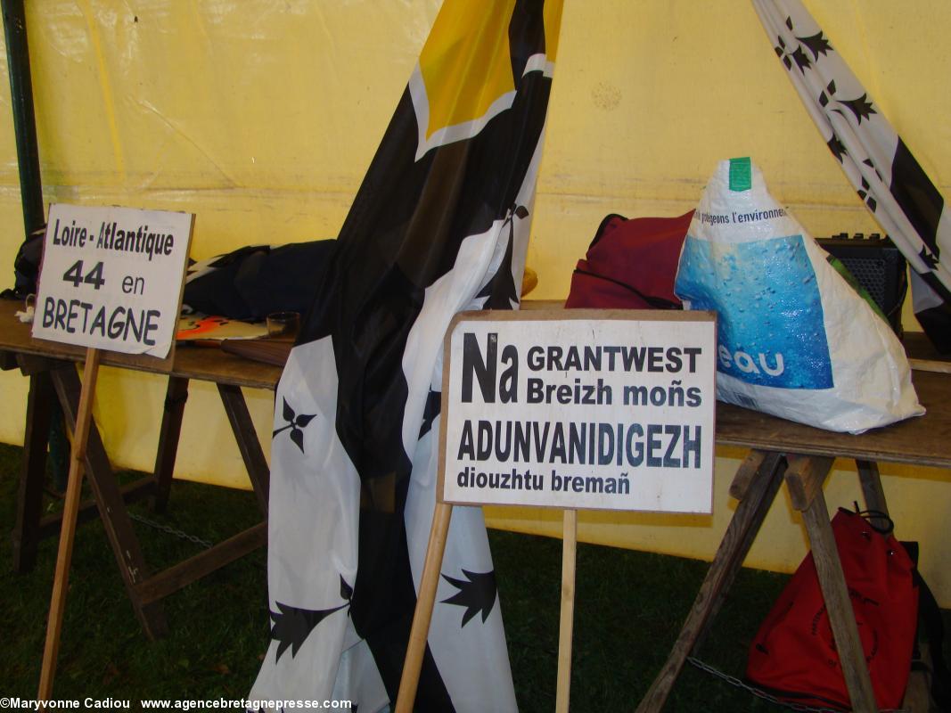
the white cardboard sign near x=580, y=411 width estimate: 0.5 metres
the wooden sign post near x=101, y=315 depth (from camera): 2.8 metres
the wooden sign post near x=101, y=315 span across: 0.3 metres
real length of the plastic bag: 0.6 metres
